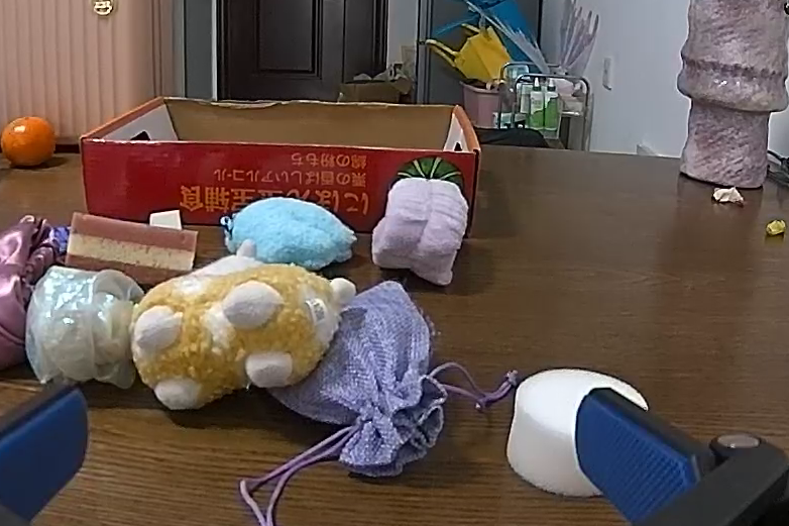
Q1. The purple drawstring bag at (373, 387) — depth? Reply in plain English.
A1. Roughly 12.2 in.

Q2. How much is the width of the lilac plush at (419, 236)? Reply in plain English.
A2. Probably around 2.1 in.

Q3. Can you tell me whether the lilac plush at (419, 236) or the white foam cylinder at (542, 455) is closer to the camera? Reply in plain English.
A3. The white foam cylinder is the nearer one.

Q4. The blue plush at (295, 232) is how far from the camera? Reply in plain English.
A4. It's about 19.8 in away.

